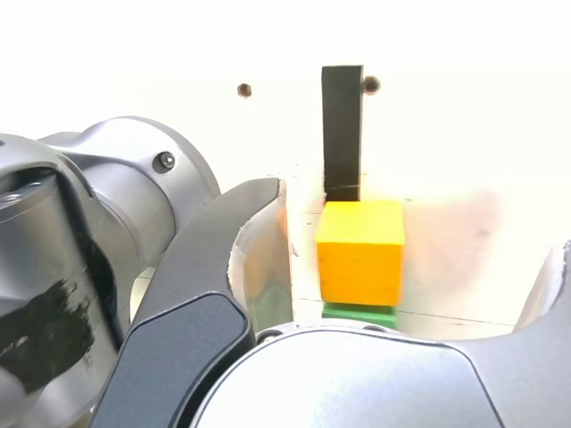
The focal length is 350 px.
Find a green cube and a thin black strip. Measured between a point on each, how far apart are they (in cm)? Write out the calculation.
Green cube: pixel (359, 312), depth ≈ 18.8 cm
Thin black strip: pixel (341, 129), depth ≈ 18.0 cm
Difference across the image ≈ 9.7 cm
Depth difference = 18.8 - 18.0 = 0.8 cm
Total distance = √(difference across the image² + depth difference²) = √(9.7² + 0.8²) = 9.7 cm
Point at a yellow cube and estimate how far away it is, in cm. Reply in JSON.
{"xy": [361, 252], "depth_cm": 16.6}
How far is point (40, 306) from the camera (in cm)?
13.1
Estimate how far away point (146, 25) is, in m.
0.180
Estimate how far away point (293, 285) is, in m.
0.240
